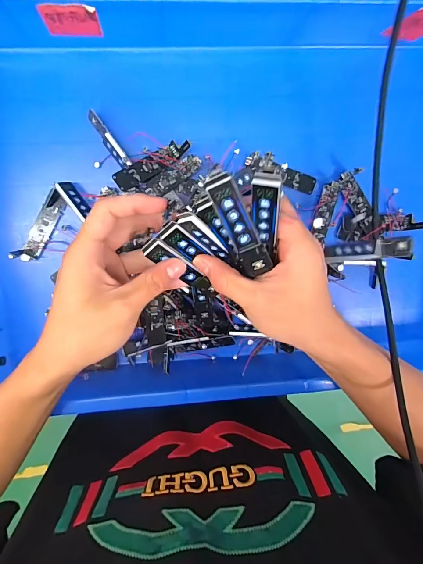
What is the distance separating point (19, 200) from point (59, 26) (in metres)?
0.174

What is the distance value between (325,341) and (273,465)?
13.2 centimetres

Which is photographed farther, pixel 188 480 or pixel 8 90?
pixel 8 90

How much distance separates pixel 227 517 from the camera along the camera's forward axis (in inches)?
9.79

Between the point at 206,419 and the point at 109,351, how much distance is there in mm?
205

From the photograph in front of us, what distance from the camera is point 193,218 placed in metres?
0.223

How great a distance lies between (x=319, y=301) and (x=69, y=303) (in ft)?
0.575

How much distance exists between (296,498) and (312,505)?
0.041 feet

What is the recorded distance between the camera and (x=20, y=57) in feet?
1.078

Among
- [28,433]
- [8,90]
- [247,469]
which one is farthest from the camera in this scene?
[8,90]

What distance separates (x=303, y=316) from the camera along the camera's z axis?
0.792ft

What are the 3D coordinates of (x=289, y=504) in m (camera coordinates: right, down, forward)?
(0.061, 0.174, 0.258)

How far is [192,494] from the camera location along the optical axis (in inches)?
10.73

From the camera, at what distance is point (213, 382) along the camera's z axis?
384 mm

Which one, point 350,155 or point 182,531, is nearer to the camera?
point 182,531

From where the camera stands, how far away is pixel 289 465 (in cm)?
30.0

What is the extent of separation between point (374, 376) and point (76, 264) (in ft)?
0.801

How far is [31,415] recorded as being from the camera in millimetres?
255

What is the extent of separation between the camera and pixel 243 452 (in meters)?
0.312

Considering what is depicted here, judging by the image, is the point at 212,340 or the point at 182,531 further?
the point at 212,340

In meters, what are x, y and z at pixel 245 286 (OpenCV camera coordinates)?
(0.025, 0.003, 0.236)

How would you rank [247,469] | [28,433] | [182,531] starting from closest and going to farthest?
[182,531] < [28,433] < [247,469]

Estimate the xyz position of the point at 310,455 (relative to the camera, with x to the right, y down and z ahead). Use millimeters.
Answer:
(93, 163, 311)
